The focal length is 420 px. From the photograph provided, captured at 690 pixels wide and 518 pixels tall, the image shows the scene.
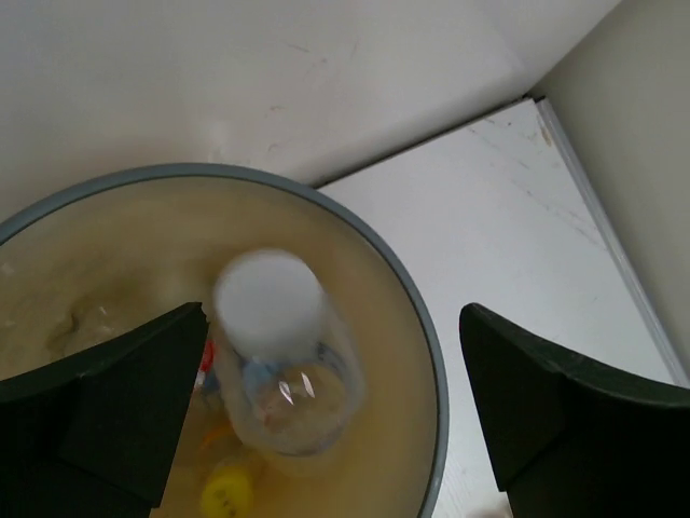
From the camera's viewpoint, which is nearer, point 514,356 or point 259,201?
point 514,356

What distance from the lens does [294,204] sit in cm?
21.6

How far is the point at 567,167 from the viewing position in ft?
1.969

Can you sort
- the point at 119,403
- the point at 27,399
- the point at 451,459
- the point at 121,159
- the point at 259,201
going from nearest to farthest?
the point at 27,399
the point at 119,403
the point at 259,201
the point at 121,159
the point at 451,459

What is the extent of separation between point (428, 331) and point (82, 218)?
173 mm

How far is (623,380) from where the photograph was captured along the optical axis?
0.079m

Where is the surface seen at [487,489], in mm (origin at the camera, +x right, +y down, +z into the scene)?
(163, 261, 487)

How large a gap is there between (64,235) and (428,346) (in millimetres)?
181

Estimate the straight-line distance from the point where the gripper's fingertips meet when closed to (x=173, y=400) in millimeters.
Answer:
58

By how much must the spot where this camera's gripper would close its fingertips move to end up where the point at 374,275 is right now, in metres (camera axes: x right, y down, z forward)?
(0.020, -0.010, 0.082)

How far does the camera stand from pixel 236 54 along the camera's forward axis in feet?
0.702

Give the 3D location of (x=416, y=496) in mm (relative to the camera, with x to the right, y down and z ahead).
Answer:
(35, 118, 213)

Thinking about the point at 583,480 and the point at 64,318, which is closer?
the point at 583,480

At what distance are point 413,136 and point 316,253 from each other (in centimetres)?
32.8

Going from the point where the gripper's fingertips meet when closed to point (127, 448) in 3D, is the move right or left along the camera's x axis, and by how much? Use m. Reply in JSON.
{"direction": "left", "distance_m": 0.046}

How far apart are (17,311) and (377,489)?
20.8cm

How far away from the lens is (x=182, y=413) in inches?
5.10

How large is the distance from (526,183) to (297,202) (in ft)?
1.478

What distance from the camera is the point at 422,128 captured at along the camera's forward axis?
51.7cm

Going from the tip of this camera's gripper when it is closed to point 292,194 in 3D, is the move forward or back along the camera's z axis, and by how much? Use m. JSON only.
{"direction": "forward", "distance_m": 0.060}

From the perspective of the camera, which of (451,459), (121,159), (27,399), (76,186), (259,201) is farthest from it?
(451,459)

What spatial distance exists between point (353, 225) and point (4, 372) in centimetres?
19.4

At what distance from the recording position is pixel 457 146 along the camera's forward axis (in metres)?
0.542

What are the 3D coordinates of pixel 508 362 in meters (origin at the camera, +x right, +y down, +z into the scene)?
(0.040, 0.024, 0.105)

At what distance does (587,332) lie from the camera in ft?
1.852

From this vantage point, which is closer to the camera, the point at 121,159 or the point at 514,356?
the point at 514,356

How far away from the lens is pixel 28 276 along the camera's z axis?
0.629 ft
